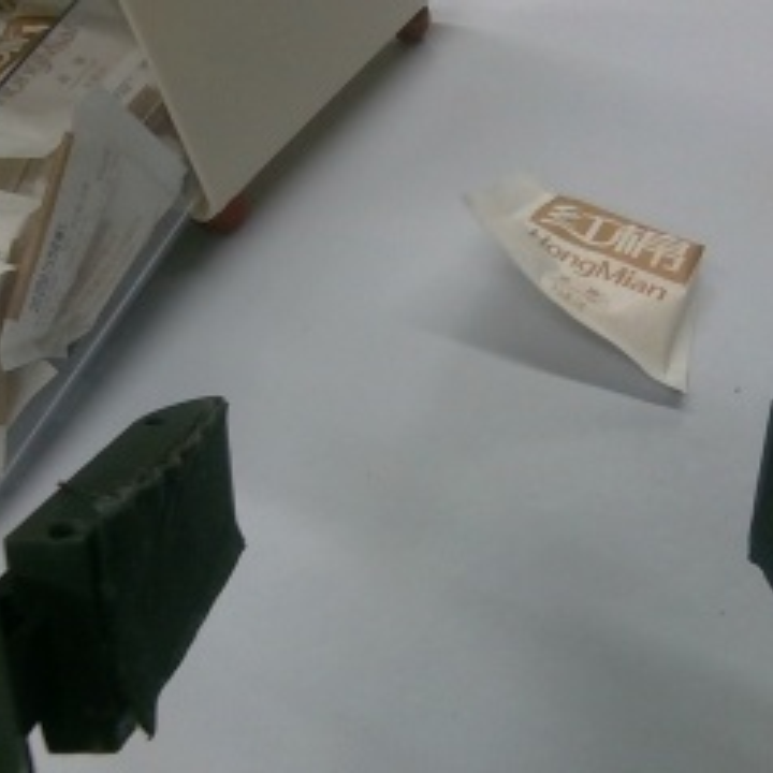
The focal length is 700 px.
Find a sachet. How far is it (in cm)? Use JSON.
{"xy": [607, 272], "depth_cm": 17.3}
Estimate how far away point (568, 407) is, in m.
0.164
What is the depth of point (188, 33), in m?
0.168
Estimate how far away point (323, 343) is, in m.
0.185
